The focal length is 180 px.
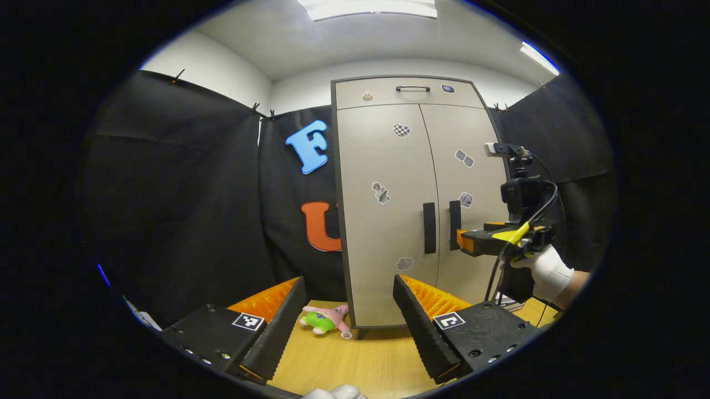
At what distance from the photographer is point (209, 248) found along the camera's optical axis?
0.54m

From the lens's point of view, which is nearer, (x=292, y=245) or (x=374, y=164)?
(x=374, y=164)

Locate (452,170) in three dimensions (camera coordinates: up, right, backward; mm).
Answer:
(96, 267, -418)

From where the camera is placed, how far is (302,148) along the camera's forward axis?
93.6cm

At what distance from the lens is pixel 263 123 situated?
94.3 cm

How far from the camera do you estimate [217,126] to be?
0.59 meters

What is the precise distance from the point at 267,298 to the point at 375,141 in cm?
45.2

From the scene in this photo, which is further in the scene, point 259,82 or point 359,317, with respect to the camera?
point 259,82

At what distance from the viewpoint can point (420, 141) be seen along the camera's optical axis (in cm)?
42.9

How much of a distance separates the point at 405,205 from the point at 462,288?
1.171 ft

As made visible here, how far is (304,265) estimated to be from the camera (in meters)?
0.93

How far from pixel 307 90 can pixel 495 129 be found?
1.61 metres

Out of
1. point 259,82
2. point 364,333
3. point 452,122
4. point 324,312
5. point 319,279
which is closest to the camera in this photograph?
point 452,122

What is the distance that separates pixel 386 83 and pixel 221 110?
78.9 cm

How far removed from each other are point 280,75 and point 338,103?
1.71 metres

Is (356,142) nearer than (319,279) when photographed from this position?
Yes

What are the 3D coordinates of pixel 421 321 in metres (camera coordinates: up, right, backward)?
(-0.075, 0.038, -0.072)

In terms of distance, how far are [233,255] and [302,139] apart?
0.79 metres

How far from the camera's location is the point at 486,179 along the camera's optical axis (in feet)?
1.31

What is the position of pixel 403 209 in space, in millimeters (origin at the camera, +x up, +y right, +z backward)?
(-20, 127, -434)

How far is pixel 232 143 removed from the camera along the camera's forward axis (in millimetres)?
703

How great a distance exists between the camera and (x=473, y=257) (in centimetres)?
40.8

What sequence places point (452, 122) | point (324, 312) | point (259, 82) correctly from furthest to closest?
point (259, 82), point (324, 312), point (452, 122)
